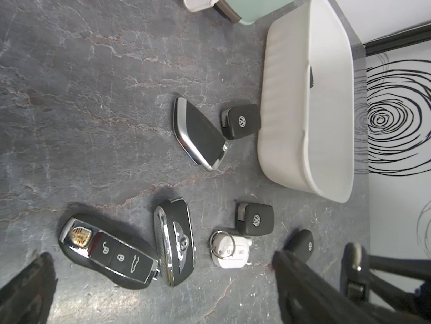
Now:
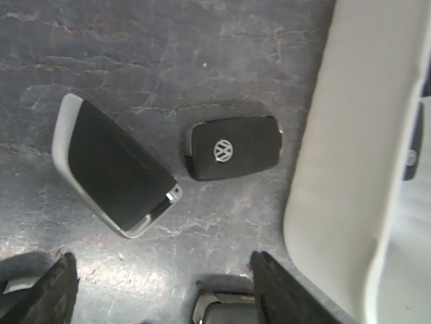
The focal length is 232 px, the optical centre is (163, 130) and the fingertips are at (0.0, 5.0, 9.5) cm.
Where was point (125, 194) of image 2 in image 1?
[208, 147]
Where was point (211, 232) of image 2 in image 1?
[236, 170]
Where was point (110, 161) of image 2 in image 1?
[201, 130]
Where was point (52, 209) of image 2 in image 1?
[173, 162]
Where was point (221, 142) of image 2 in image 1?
[241, 117]
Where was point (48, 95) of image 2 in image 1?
[165, 99]
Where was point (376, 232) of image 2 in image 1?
[303, 126]
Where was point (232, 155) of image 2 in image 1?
[245, 123]
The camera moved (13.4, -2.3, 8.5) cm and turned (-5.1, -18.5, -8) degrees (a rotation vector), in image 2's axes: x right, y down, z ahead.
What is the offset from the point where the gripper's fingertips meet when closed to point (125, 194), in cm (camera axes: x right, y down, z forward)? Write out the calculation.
Match in image 1: (208, 147)
Lens distortion: small
Corrected for the turn = (208, 147) rotated by (5.1, 18.5, 8) degrees = (292, 140)
Disparity in x = 292 - 125 = 167 px
Pixels from centre = 292 - 163 = 129 px
Depth = (focal length * move right - pixels from centre * move ahead) / disparity = (232 * 13.4 - 129 * 8.5) / 167 = (3108.8 - 1096.5) / 167 = 2012.3 / 167 = 12.0 cm
Right of the camera: about -2.0 cm
Down from the camera: about 3.1 cm
Offset = (right, down, depth) - fingertips = (-2.0, 3.1, 12.0) - (0.0, 5.0, 9.5) = (-2.0, -1.9, 2.5) cm
Between the fingers? no
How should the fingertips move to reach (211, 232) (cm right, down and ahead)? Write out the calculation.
Match in image 1: (236, 170)
Lens distortion: small
Corrected for the turn = (236, 170) rotated by (5.1, 18.5, 8) degrees = (323, 171)
Disparity in x = 323 - 211 = 112 px
Pixels from centre = 323 - 163 = 160 px
Depth = (focal length * move right - pixels from centre * move ahead) / disparity = (232 * 13.4 - 160 * 8.5) / 112 = (3108.8 - 1360) / 112 = 1748.8 / 112 = 15.6 cm
Right of the camera: about 3.2 cm
Down from the camera: about 6.4 cm
Offset = (right, down, depth) - fingertips = (3.2, 6.4, 15.6) - (0.0, 5.0, 9.5) = (3.2, 1.4, 6.1) cm
Between the fingers? no
